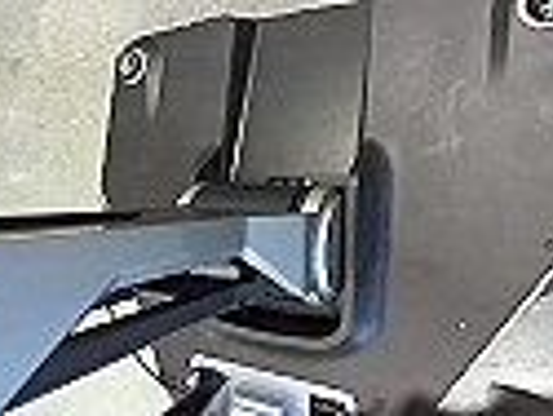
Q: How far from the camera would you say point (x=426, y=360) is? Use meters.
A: 0.373 meters
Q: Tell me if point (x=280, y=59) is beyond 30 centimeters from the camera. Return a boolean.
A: true
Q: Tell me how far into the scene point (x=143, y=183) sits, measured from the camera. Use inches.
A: 23.5 inches
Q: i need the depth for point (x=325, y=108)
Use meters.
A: 0.494 meters
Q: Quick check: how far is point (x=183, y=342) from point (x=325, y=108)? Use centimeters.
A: 35.4 centimeters
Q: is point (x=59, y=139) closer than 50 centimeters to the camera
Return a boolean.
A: false
